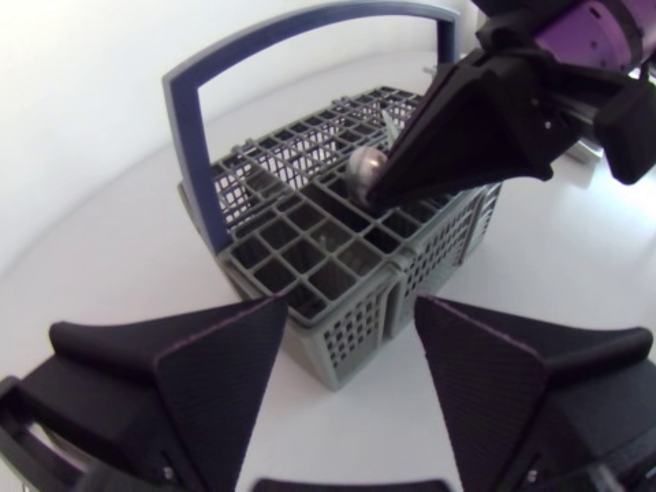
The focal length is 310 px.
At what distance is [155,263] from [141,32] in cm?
37.7

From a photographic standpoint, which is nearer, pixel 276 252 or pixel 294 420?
pixel 276 252

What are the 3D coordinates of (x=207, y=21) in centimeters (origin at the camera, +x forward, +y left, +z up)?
(41.3, 22.5, 39.1)

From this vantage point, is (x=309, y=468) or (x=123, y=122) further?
(x=123, y=122)

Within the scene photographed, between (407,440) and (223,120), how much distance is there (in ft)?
1.82

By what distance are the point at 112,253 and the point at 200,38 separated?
39.0 centimetres

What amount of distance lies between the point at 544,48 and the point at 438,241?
124mm

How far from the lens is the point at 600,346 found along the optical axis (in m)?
0.04

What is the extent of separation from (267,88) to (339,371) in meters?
0.60

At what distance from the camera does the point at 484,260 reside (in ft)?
0.89

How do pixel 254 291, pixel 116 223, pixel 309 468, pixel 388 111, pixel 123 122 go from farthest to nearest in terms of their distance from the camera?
pixel 123 122 > pixel 116 223 > pixel 388 111 > pixel 309 468 > pixel 254 291

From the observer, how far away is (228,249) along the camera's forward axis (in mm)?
146

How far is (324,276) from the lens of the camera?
0.460ft

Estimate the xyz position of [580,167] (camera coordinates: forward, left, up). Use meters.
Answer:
(0.351, -0.388, 0.115)

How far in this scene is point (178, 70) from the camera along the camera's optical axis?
92 mm

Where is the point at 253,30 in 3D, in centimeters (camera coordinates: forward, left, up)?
(9.8, 3.1, 8.3)

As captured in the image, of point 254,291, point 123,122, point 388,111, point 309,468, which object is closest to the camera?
point 254,291

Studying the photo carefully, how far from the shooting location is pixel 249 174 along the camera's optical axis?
194 millimetres

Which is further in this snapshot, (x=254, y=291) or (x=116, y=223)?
(x=116, y=223)

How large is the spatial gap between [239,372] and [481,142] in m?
0.11

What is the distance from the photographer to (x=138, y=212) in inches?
14.55

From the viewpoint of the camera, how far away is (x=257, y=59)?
536 millimetres

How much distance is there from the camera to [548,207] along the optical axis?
0.31 metres
